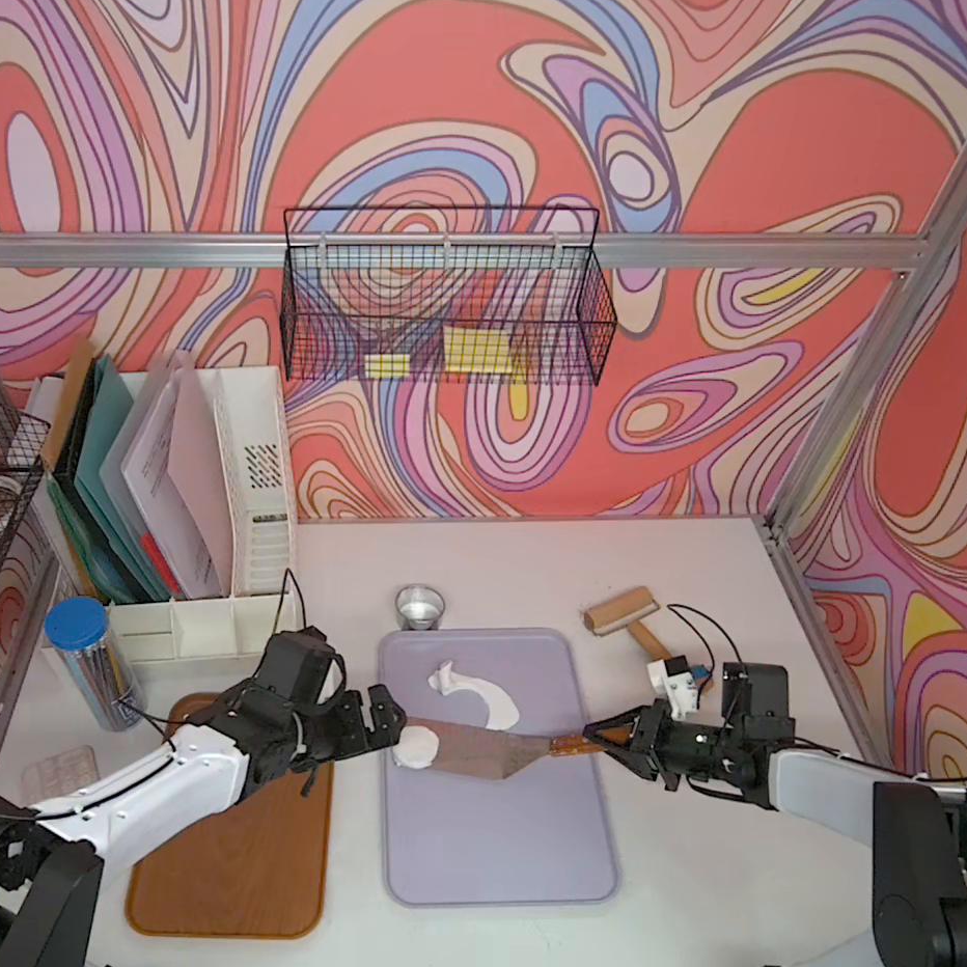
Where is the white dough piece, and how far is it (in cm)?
(501, 714), 100.0 cm
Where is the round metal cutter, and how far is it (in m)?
(418, 605), 1.114 m
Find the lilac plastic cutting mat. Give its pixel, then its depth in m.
(532, 836), 0.894 m
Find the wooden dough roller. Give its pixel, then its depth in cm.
(624, 612), 109.7 cm
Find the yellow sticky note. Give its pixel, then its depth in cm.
(466, 349), 91.7 cm
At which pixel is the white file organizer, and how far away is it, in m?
(247, 429), 1.097 m
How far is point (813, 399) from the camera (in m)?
1.091
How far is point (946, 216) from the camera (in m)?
0.867
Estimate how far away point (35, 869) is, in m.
0.481
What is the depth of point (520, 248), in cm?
89.2
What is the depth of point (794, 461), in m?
1.187
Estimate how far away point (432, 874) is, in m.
0.872
